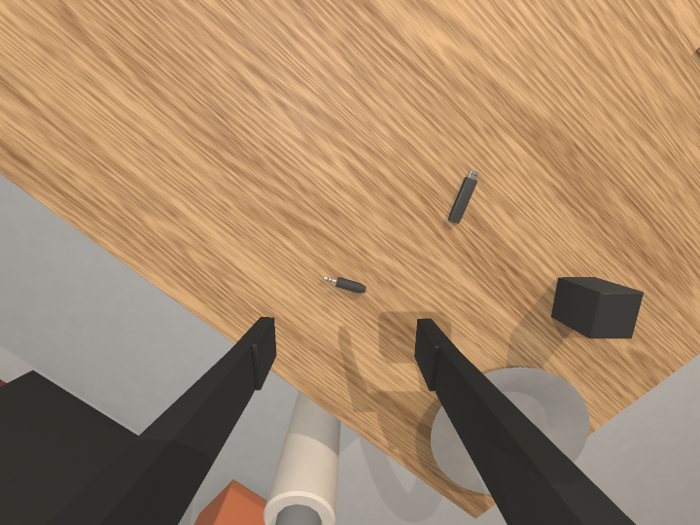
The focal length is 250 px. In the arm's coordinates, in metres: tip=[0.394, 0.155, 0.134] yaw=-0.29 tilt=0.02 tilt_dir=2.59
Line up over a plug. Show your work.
Plug: at (347, 284)
Where the gripper would land: (349, 265)
Error right in the picture ≈ -0.002 m
Error up in the picture ≈ -0.016 m
Picture right, in the arm's axes = (cos(yaw), sin(yaw)) = (cos(-0.29), sin(-0.29)) = (0.958, -0.286)
Picture up, in the arm's axes = (-sin(yaw), cos(yaw)) = (0.286, 0.958)
Move = error right × picture right + error up × picture up = -0.002 × (0.958, -0.286) + (-0.016) × (0.286, 0.958) = (-0.006, -0.015) m
Target = tip + move = (0.394, 0.155) + (-0.006, -0.015) = (0.388, 0.140) m
Length of the move = √((-0.006)² + (-0.015)²) = 0.016 m
Lined up before the move (within 0.02 m)? 0.016 < 0.02, so yes
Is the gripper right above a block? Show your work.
Block: at (596, 307)
Where the gripper would land: (349, 265)
Error right in the picture ≈ 0.211 m
Error up in the picture ≈ -0.023 m
Picture right, in the arm's axes = (cos(yaw), sin(yaw)) = (cos(-0.29), sin(-0.29)) = (0.958, -0.286)
Picture up, in the arm's axes = (-sin(yaw), cos(yaw)) = (0.286, 0.958)
Move = error right × picture right + error up × picture up = 0.211 × (0.958, -0.286) + (-0.023) × (0.286, 0.958) = (0.196, -0.082) m
Target = tip + move = (0.394, 0.155) + (0.196, -0.082) = (0.590, 0.073) m
Length of the move = √(0.196² + (-0.082)²) = 0.212 m
Lined up (within 0.02 m)? 0.212 ≥ 0.02, so no
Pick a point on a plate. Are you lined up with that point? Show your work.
Plate: at (536, 402)
Where the gripper would land: (349, 265)
Error right in the picture ≈ 0.214 m
Error up in the picture ≈ -0.156 m
Picture right, in the arm's axes = (cos(yaw), sin(yaw)) = (cos(-0.29), sin(-0.29)) = (0.958, -0.286)
Picture up, in the arm's axes = (-sin(yaw), cos(yaw)) = (0.286, 0.958)
Move = error right × picture right + error up × picture up = 0.214 × (0.958, -0.286) + (-0.156) × (0.286, 0.958) = (0.160, -0.211) m
Target = tip + move = (0.394, 0.155) + (0.160, -0.211) = (0.554, -0.056) m
Length of the move = √(0.160² + (-0.211)²) = 0.265 m
Lined up (within 0.02 m)? 0.265 ≥ 0.02, so no
